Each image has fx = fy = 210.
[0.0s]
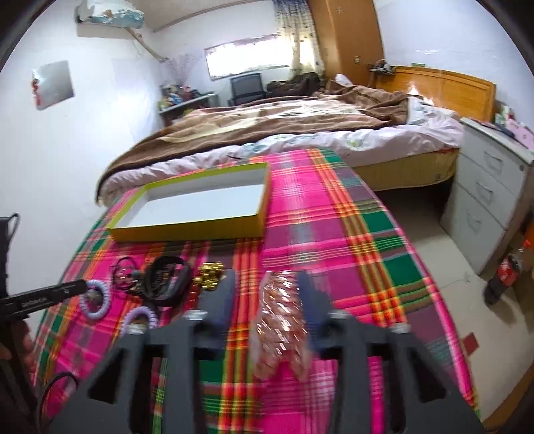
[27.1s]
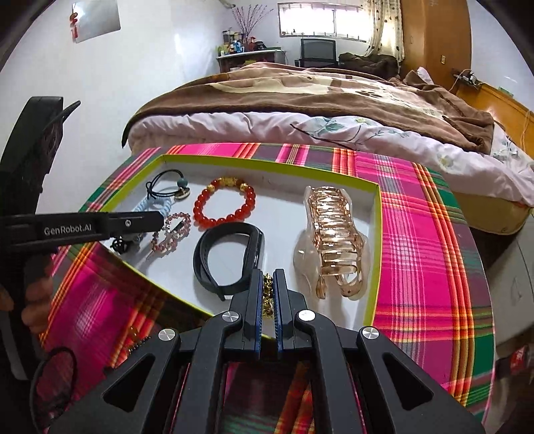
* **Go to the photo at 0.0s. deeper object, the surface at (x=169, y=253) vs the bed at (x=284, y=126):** the bed at (x=284, y=126)
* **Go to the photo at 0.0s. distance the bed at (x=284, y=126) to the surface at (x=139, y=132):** 1.841 metres
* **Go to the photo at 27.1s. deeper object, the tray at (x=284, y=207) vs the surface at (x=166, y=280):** the tray at (x=284, y=207)
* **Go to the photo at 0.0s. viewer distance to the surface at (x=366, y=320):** 0.144 metres
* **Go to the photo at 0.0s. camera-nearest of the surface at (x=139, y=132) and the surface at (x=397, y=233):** the surface at (x=397, y=233)
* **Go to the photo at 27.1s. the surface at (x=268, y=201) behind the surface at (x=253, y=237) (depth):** 0.052 metres
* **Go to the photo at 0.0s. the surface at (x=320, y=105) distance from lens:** 1.232 metres
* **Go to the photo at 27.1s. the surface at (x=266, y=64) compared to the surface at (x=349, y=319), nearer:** the surface at (x=349, y=319)
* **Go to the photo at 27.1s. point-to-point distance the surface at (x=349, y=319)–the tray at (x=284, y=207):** 0.120 metres
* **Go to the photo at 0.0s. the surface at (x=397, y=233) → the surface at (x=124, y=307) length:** 0.341 metres
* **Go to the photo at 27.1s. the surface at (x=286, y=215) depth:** 0.194 metres
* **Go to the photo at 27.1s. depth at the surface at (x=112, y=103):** 0.923 metres
